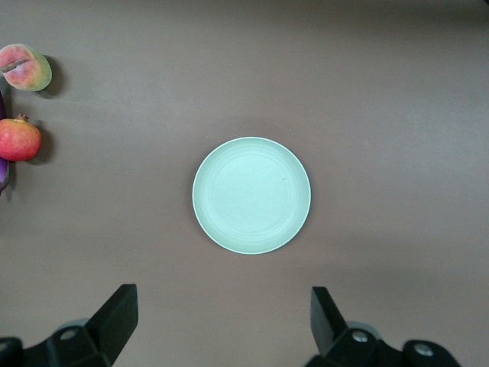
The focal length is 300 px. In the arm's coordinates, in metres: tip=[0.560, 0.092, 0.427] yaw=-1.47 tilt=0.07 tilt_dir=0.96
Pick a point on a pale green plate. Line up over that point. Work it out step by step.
Pale green plate: pixel (251, 195)
Spot straight below the gripper: (250, 199)
Offset right in the picture ~ 0.004 m
Offset up in the picture ~ 0.009 m
Picture right, in the arm's axes = (cos(yaw), sin(yaw)) = (cos(-1.47), sin(-1.47)) = (0.101, -0.995)
Picture up, in the arm's axes = (-sin(yaw), cos(yaw)) = (0.995, 0.101)
Move = offset right * picture right + offset up * picture up = 0.004 * (0.101, -0.995) + 0.009 * (0.995, 0.101) = (0.009, -0.003) m
Target = tip + move = (0.560, 0.092) + (0.009, -0.003) = (0.569, 0.089) m
Length of the move = sqrt(0.009**2 + (-0.003)**2) = 0.009 m
Lined up to begin with (within 0.02 m)? 0.009 < 0.02, so yes
